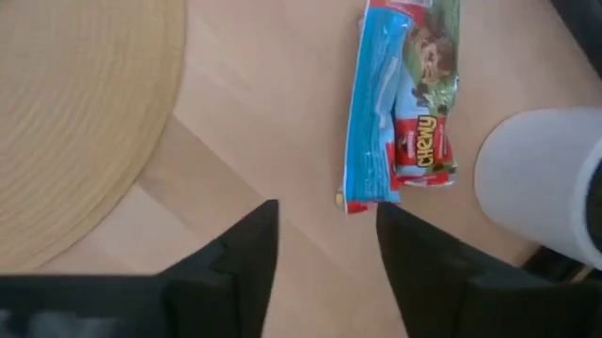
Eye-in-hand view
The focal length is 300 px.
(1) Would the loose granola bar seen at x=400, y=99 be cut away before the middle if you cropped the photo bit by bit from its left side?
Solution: No.
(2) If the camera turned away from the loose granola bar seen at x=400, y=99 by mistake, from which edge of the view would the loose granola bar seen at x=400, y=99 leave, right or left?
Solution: Right.
